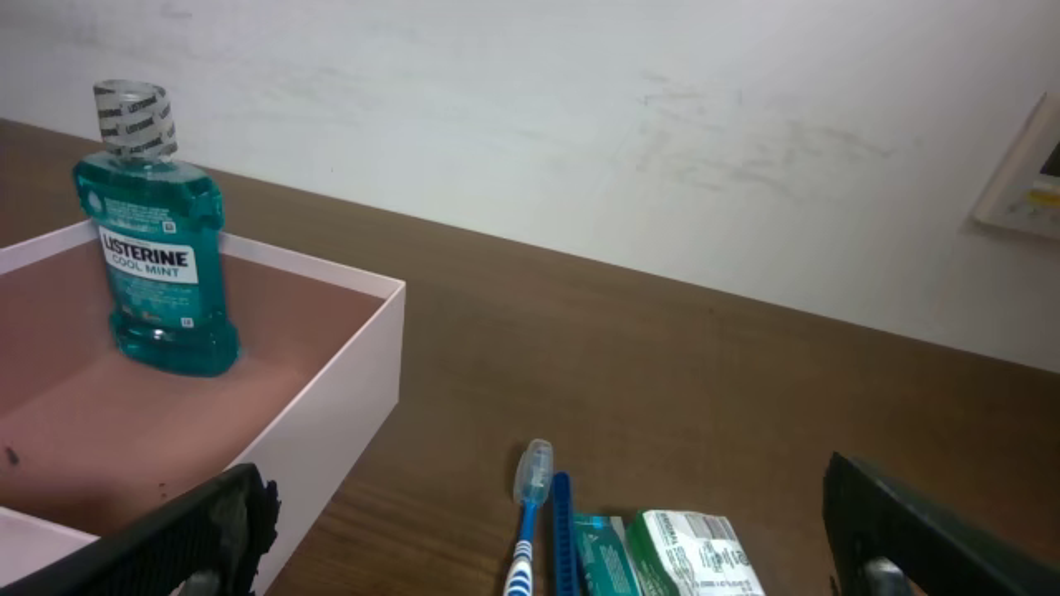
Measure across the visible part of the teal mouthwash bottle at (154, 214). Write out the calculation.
Actual size ~ 17.4 cm
Endpoints: (121, 82), (194, 375)
Size in pixels = sqrt((194 - 121)**2 + (375 - 82)**2) = 302 px
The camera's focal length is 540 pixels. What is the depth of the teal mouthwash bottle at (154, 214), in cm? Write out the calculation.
Depth = focal length * actual size / size in pixels = 540 * 17.4 / 302 = 31.1 cm
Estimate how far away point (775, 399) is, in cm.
44.7
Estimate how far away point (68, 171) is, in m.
0.59
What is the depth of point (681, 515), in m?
0.28
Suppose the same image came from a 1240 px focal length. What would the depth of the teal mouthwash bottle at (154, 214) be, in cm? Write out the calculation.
Depth = focal length * actual size / size in pixels = 1240 * 17.4 / 302 = 71.4 cm
